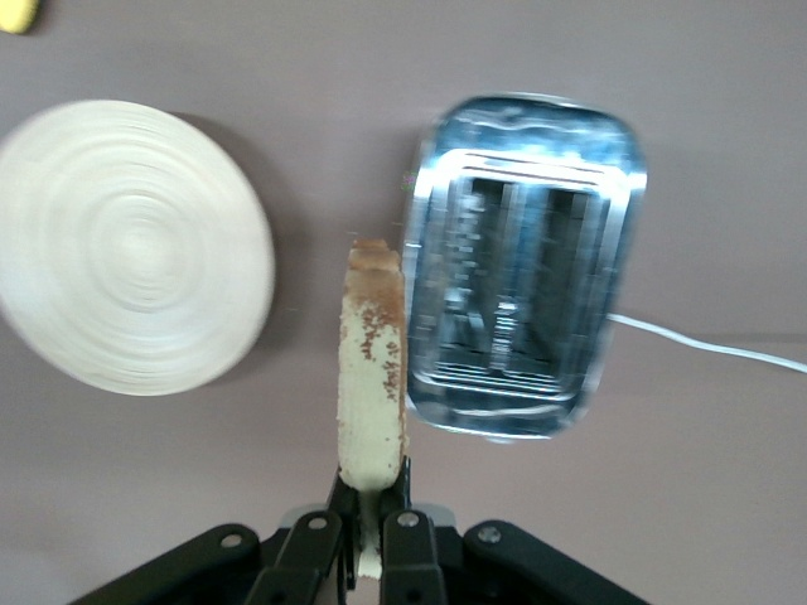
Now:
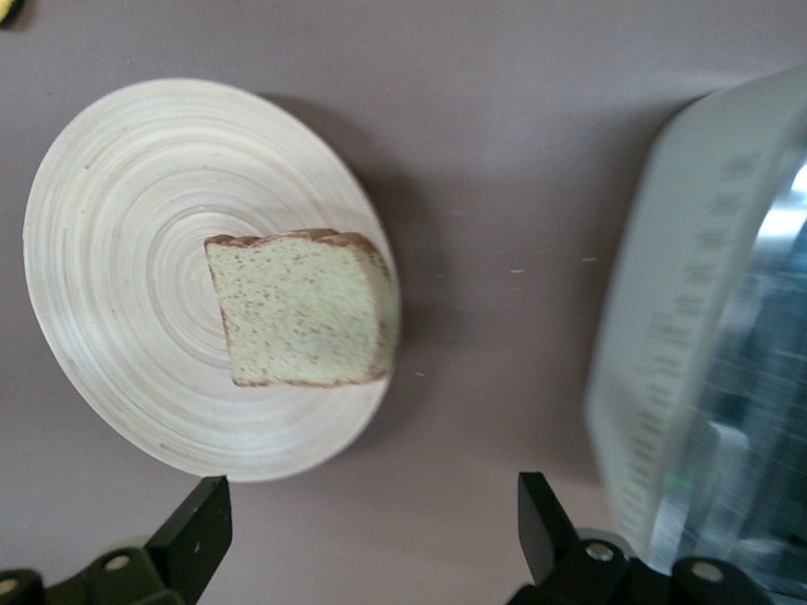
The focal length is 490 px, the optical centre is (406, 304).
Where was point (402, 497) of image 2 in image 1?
[284, 404]
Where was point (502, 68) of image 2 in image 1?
[334, 102]
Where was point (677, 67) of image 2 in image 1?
[436, 106]
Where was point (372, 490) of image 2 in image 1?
[262, 402]
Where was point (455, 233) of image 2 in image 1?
[310, 209]
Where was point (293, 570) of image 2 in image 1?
[202, 476]
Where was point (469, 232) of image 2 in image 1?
[319, 208]
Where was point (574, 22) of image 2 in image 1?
[375, 76]
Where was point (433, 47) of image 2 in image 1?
[289, 87]
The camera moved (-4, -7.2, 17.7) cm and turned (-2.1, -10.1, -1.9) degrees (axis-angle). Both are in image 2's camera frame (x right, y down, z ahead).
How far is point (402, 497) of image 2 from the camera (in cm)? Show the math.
Match in image 1: (284, 404)
Lens distortion: small
With the camera's turn undone = (284, 404) rotated by (2.1, 10.1, 1.9) degrees = (370, 380)
Disparity in y = 380 - 497 = -117 px
Pixels from centre = 380 - 304 = 76 px
Depth = (focal length * move down - pixels from centre * move ahead) / disparity = (490 * (-7.2) - 76 * 17.7) / (-117) = (-3528 - 1345.2) / (-117) = -4873.2 / (-117) = 41.7 cm
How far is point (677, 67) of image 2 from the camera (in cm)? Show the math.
Match in image 1: (436, 106)
Lens distortion: small
With the camera's turn undone = (436, 106) rotated by (2.1, 10.1, 1.9) degrees = (533, 81)
Disparity in x = 533 - 677 = -144 px
Pixels from centre = 533 - 406 = 127 px
Depth = (focal length * move right - pixels from centre * move ahead) / disparity = (490 * (-4) - 127 * 17.7) / (-144) = (-1960 - 2247.9) / (-144) = -4207.9 / (-144) = 29.2 cm
